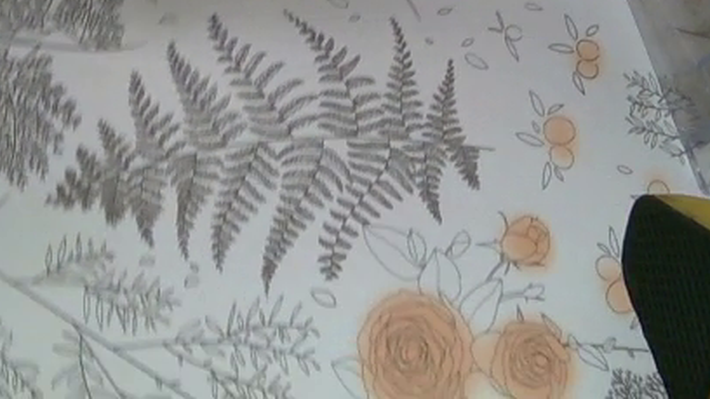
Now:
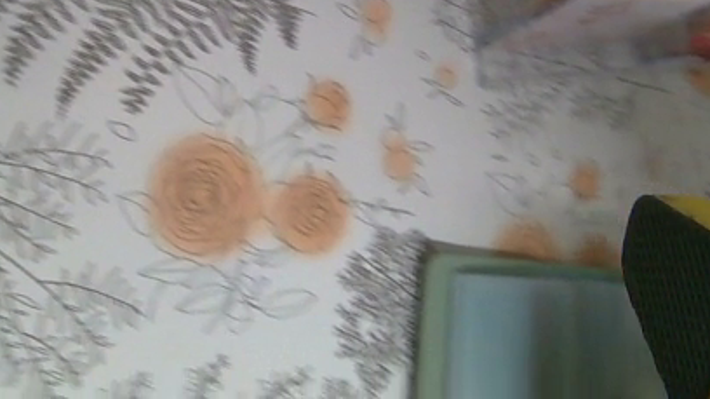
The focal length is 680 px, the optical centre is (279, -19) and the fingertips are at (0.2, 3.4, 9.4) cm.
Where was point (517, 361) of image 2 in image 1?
out of view
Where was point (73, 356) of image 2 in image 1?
out of view
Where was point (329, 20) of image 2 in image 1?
[510, 151]
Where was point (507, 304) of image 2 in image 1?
out of view
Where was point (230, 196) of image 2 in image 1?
[441, 352]
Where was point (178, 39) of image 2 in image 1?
[360, 200]
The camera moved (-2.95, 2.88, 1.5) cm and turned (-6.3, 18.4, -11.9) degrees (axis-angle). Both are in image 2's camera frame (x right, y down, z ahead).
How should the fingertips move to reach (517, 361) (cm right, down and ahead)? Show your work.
In image 1: out of view, so can't triangulate
Estimated depth ≈ 26.2 cm
Right of the camera ≈ 9.3 cm
Down from the camera ≈ 14.8 cm
From the fingertips = (right, down, depth) - fingertips = (9.3, 14.8, 26.2) - (0.2, 3.4, 9.4) = (9.1, 11.4, 16.8) cm
If I closed now, would that point be between the fingertips? no
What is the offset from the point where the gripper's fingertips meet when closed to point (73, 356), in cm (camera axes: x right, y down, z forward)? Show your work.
In image 1: out of view, so can't triangulate
Estimated depth ≈ 20.2 cm
Right of the camera = (x - centre x) * depth / focal length = (73 - 279) * 20.2 / 680 = -6.1 cm
Down from the camera = (y - centre y) * depth / focal length = (356 - (-19)) * 20.2 / 680 = 11.1 cm
From the fingertips = (right, down, depth) - fingertips = (-6.1, 11.1, 20.2) - (0.2, 3.4, 9.4) = (-6.3, 7.7, 10.8) cm
If I closed now, would that point be between the fingertips? no
